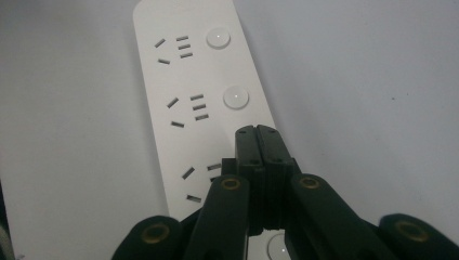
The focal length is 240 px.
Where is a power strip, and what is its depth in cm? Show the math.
Pixel: (206, 94)
Endpoints: (151, 112), (262, 91)
Apparent size = √((262 − 151)² + (112 − 91)²) = 113 px
Physical size ≈ 6.7 cm
Depth = focal length × physical size ÷ apparent size = 240 × 6.7 ÷ 113 = 14.2 cm
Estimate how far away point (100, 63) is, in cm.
18.1
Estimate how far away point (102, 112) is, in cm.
17.0
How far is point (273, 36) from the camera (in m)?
0.19
